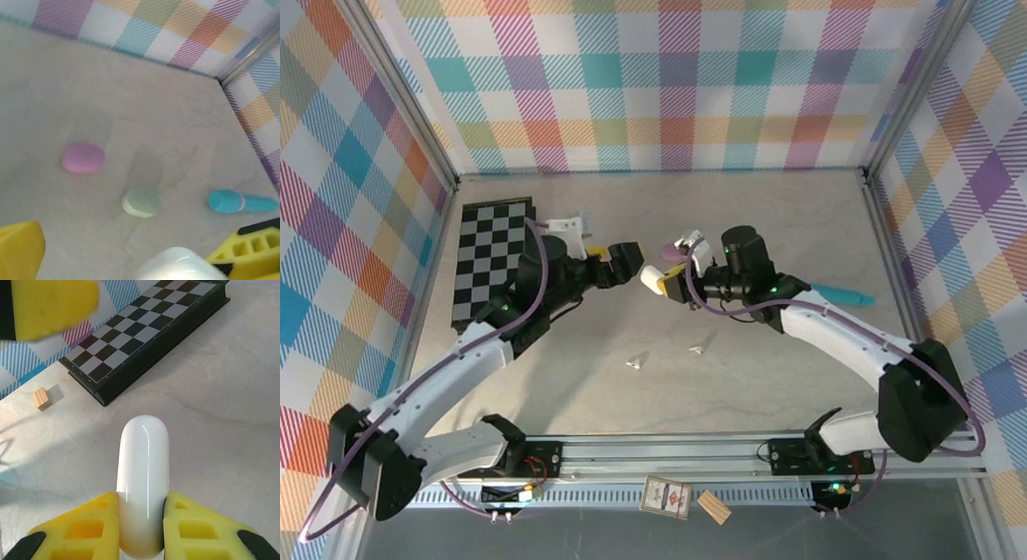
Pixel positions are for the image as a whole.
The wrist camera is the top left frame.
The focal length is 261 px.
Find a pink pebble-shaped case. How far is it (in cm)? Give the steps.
Position in the image: (83, 157)
Opposite edges: (62, 157), (105, 157)
Size in the image = 105 − 62 = 43 px
True size ≈ 5.9 cm
Depth = focal length × true size ÷ size in the image = 261 × 5.9 ÷ 43 = 35.8 cm
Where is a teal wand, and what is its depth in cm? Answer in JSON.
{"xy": [240, 203], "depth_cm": 50.6}
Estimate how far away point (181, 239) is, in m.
0.423
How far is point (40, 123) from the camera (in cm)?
38.0
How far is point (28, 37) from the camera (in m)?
0.457
